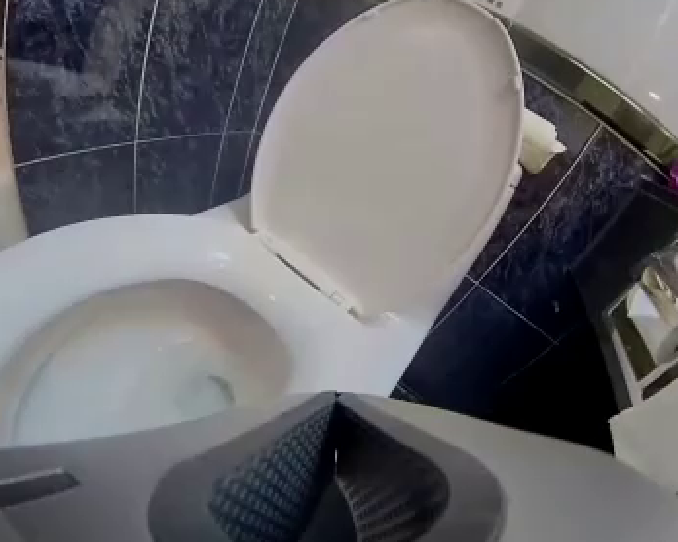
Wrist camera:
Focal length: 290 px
camera range to the spot at 156,400	404 millimetres.
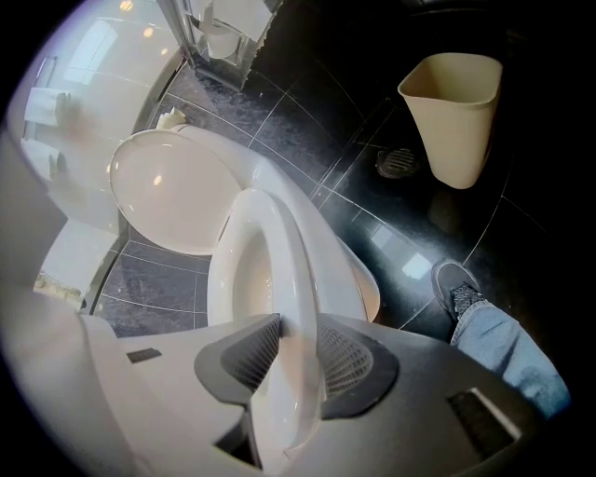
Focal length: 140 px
camera range to the spot at 208,272	697 millimetres.
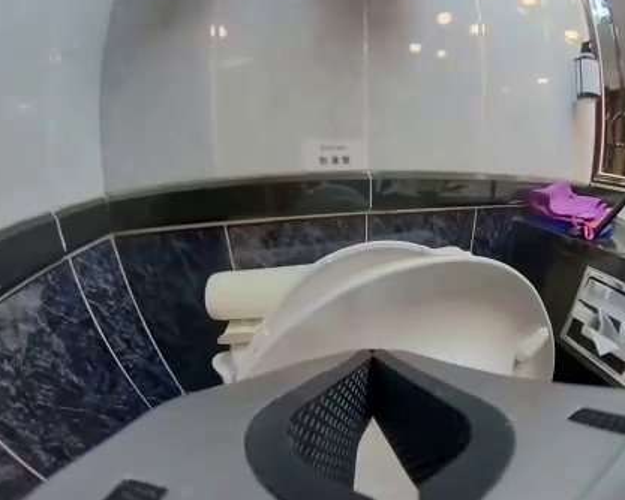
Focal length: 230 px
camera range to the spot at 258,298	327 millimetres.
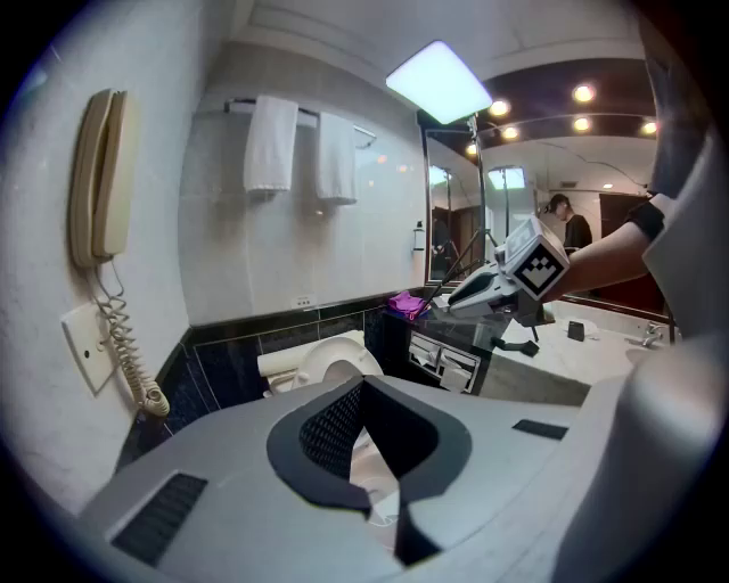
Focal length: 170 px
camera range to the raised seat at 328,366	481 millimetres.
